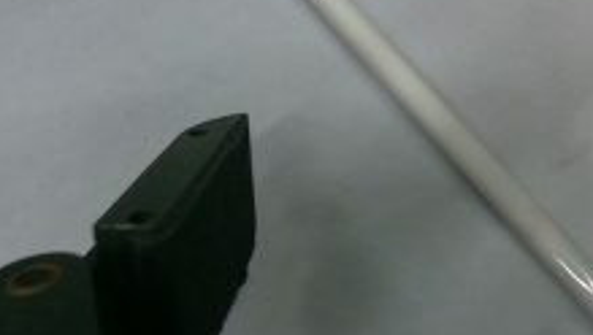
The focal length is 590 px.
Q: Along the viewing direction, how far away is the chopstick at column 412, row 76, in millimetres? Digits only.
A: 114
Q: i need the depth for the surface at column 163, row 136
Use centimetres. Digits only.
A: 11.9
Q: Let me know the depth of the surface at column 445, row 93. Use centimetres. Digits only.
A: 11.4
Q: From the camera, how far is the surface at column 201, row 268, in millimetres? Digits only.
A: 75
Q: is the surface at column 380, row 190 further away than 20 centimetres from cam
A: no
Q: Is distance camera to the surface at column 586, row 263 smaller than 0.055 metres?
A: no
